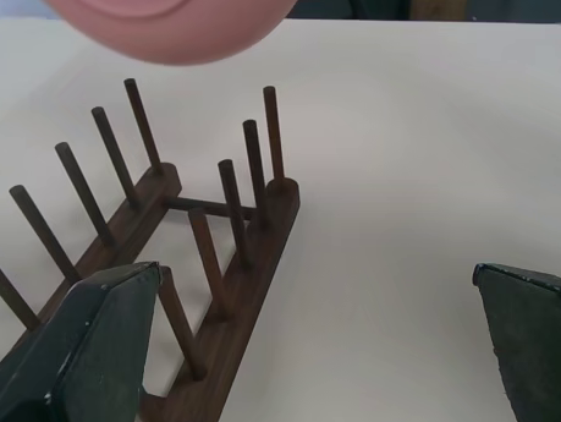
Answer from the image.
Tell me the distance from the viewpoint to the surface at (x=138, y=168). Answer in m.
About 0.386 m.
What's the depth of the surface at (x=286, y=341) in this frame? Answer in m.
About 0.257 m.
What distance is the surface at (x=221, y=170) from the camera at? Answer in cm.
About 23.0 cm.
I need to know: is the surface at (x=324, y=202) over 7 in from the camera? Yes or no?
Yes.
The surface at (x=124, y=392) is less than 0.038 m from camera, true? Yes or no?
No.
